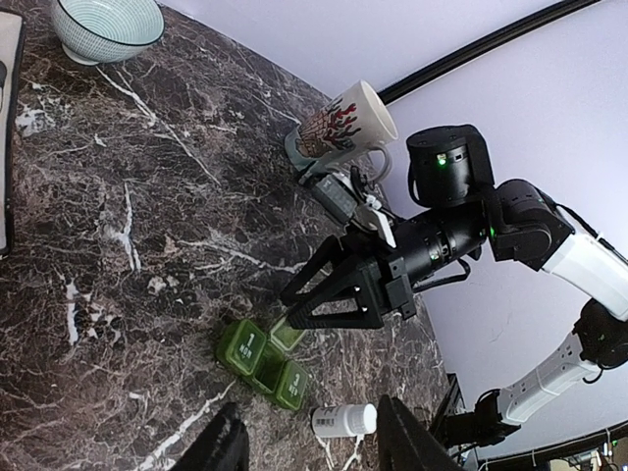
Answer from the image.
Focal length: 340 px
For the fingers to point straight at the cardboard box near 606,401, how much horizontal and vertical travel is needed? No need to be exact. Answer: I can't find the cardboard box in this picture.
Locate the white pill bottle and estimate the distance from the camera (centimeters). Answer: 344,420, 28 cm
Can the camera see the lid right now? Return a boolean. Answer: true
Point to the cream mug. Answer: 339,124
